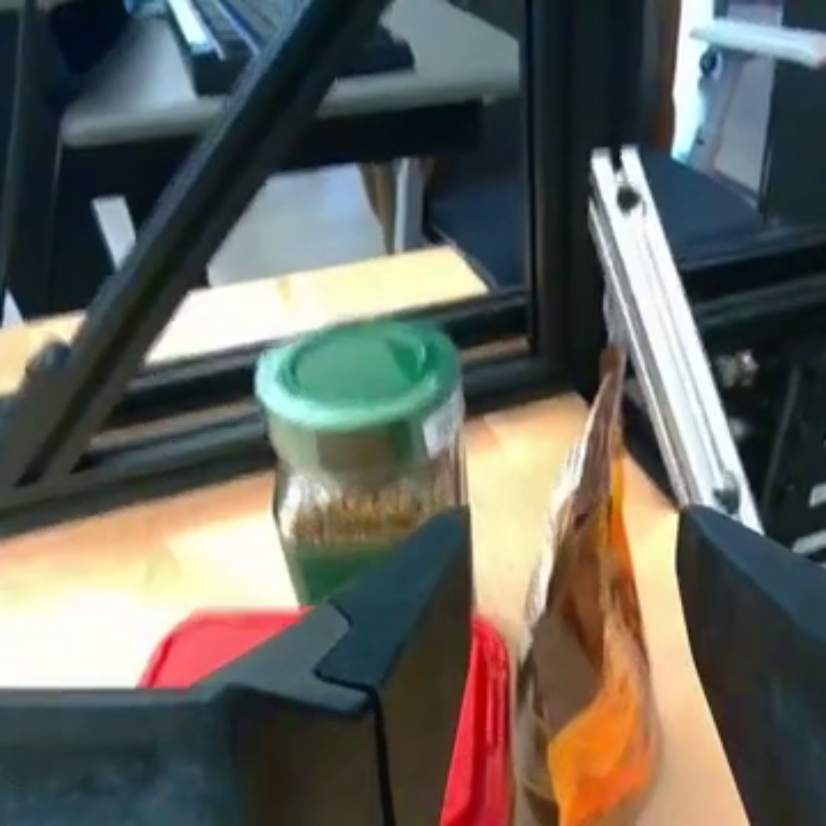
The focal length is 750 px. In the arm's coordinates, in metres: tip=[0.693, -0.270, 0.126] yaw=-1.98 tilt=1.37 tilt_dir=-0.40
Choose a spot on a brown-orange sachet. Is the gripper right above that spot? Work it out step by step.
Brown-orange sachet: at (577, 602)
Where the gripper would land: (577, 764)
Error right in the image ~ 0.001 m
Error up in the image ~ 0.012 m
Image right, in the arm's axes = (cos(yaw), sin(yaw)) = (cos(-1.98), sin(-1.98)) = (-0.398, -0.917)
Image up, in the arm's axes = (-sin(yaw), cos(yaw)) = (0.917, -0.398)
Move = error right * image right + error up * image up = 0.001 * (-0.398, -0.917) + 0.012 * (0.917, -0.398) = (0.011, -0.006) m
Goal = tip + move = (0.693, -0.270) + (0.011, -0.006) = (0.704, -0.276) m
Length of the move = sqrt(0.011**2 + (-0.006)**2) = 0.013 m
Lined up (within 0.02 m)? 0.013 < 0.02, so yes
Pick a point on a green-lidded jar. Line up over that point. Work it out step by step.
Green-lidded jar: at (368, 448)
Where the gripper would land: (577, 764)
Error right in the image ~ -0.040 m
Error up in the image ~ 0.044 m
Image right, in the arm's axes = (cos(yaw), sin(yaw)) = (cos(-1.98), sin(-1.98)) = (-0.398, -0.917)
Image up, in the arm's axes = (-sin(yaw), cos(yaw)) = (0.917, -0.398)
Move = error right * image right + error up * image up = -0.040 * (-0.398, -0.917) + 0.044 * (0.917, -0.398) = (0.056, 0.019) m
Goal = tip + move = (0.693, -0.270) + (0.056, 0.019) = (0.749, -0.251) m
Length of the move = sqrt(0.056**2 + 0.019**2) = 0.059 m
Already lined up (within 0.02 m)? 0.059 >= 0.02, so no
